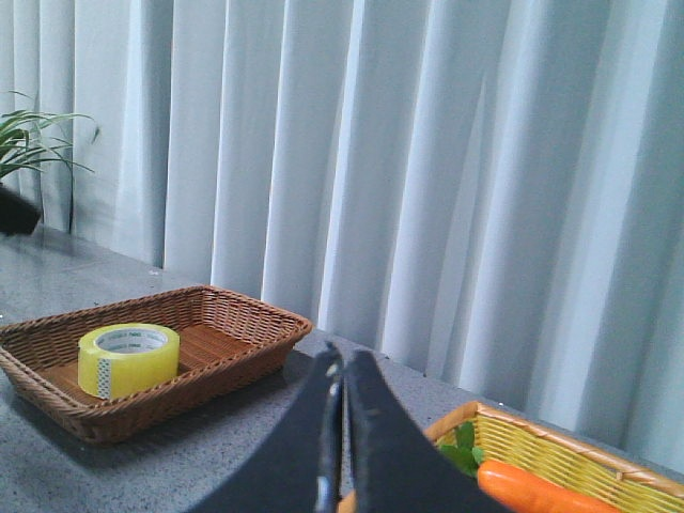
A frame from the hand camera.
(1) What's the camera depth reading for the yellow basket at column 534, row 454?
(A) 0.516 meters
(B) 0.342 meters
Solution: A
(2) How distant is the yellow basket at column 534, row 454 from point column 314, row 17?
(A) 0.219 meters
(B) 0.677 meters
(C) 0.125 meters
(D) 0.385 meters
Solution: B
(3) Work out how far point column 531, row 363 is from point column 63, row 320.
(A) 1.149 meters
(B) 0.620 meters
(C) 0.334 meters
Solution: B
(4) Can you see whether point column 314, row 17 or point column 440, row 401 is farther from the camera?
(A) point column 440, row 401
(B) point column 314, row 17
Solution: B
